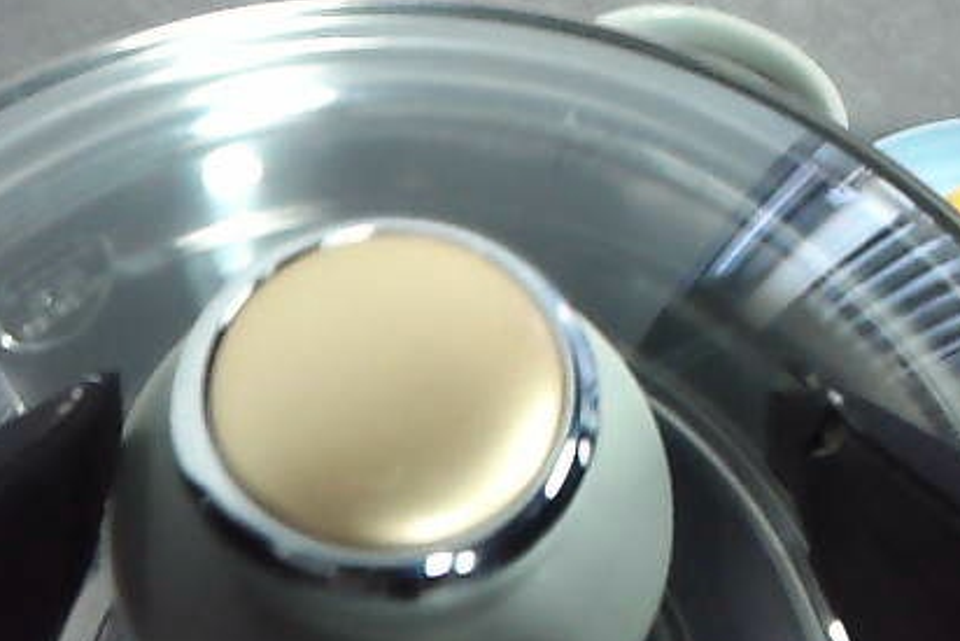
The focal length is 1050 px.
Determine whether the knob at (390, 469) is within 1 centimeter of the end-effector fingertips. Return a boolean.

False

